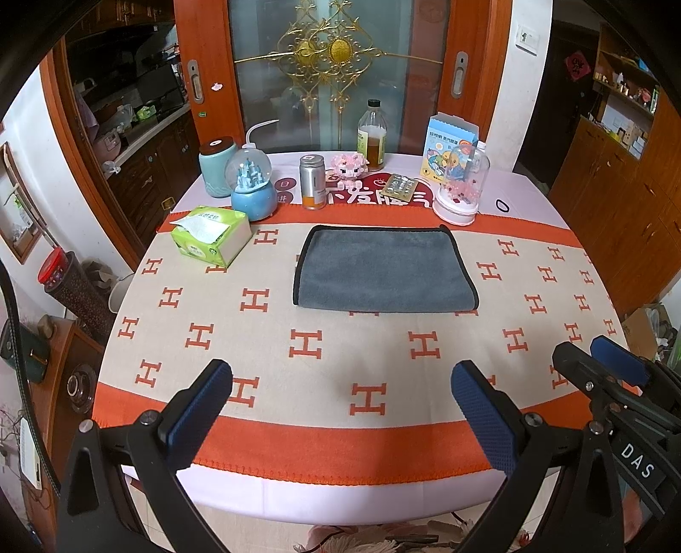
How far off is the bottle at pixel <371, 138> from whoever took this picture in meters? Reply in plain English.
It's roughly 0.577 m from the lens.
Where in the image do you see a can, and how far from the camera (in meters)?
<313, 182>, 0.500 m
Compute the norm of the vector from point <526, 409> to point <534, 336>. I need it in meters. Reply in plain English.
My estimate is 0.138 m.
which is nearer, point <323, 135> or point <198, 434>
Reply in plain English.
The closer one is point <198, 434>.
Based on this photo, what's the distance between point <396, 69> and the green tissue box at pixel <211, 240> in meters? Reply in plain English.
Around 0.693 m.
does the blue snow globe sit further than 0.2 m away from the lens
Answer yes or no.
yes
